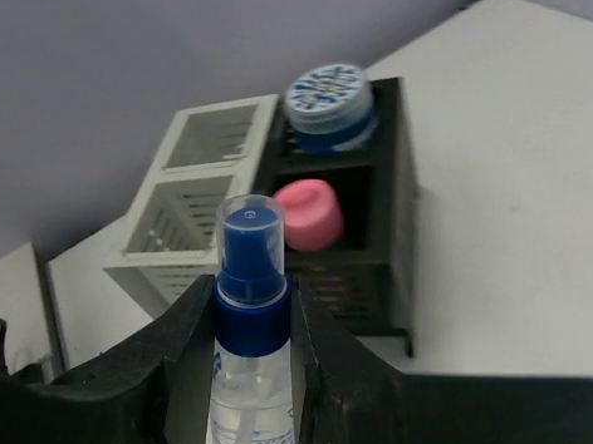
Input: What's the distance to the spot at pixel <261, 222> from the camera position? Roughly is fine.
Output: 12 cm.
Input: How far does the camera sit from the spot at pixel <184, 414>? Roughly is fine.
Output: I'd say 9 cm.
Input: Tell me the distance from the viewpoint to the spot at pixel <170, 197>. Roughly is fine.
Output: It's roughly 42 cm from the lens.
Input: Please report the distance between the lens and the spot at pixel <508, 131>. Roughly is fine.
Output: 52 cm or so.
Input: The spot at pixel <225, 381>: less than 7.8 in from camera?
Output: Yes.
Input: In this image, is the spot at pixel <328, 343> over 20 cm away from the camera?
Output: No.
